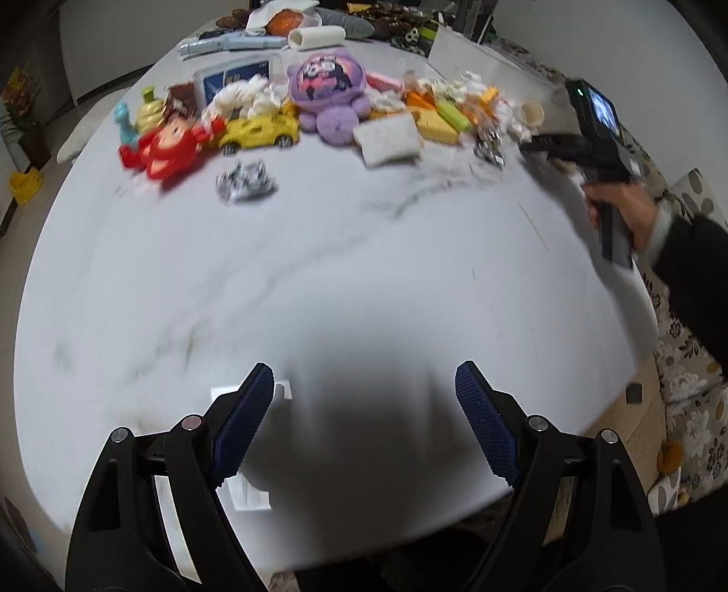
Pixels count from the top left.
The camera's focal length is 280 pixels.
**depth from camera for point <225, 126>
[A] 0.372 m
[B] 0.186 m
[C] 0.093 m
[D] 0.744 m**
B

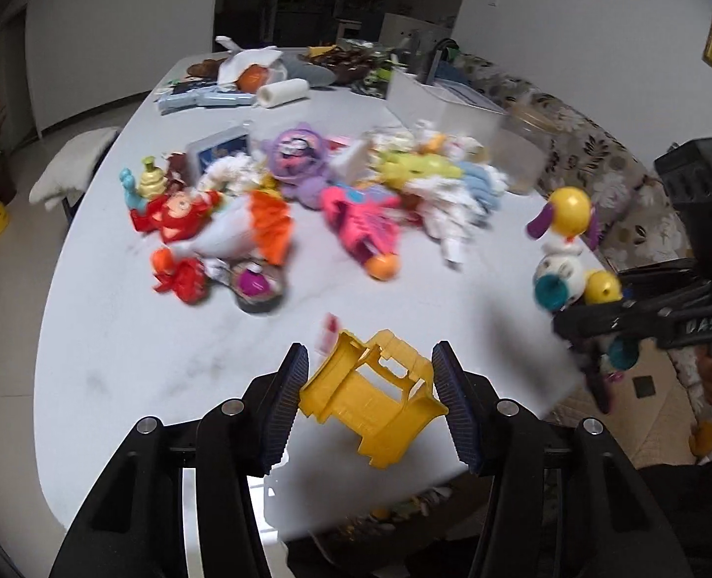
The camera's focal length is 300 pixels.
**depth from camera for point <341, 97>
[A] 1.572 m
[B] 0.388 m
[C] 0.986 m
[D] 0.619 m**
D

